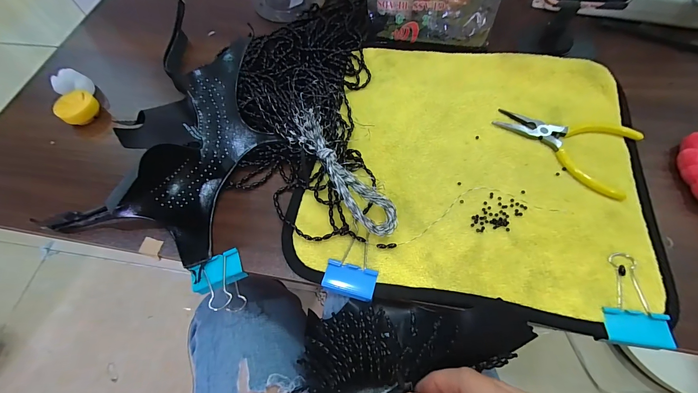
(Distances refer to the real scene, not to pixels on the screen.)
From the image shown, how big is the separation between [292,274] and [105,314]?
2.771 ft

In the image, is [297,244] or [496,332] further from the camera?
[297,244]

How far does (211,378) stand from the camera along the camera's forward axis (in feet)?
0.910

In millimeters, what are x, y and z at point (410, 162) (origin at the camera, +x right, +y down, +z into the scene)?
(56, -31, 283)

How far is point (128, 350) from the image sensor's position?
30.37 inches

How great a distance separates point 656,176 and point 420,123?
0.203 m

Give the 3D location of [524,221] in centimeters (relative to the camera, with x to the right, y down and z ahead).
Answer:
(14.1, 2.0, 24.8)

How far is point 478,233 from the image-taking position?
0.247 metres

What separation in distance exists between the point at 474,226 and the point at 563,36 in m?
0.260

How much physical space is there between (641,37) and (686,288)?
10.99 inches

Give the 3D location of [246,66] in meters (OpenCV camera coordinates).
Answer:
(-0.113, -0.144, 0.342)

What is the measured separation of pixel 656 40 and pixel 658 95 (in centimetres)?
8.8

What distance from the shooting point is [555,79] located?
0.310 metres

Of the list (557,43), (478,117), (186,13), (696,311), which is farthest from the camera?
(186,13)

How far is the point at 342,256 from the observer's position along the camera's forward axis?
247 millimetres

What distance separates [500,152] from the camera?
0.281 metres

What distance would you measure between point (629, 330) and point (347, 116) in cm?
27.6

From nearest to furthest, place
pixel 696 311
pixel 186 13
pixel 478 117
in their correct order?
pixel 696 311 < pixel 478 117 < pixel 186 13

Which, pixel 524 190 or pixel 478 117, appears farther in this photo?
pixel 478 117

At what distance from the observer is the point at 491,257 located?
0.779 feet

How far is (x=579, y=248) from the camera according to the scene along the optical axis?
236 mm

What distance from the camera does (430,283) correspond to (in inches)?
9.16
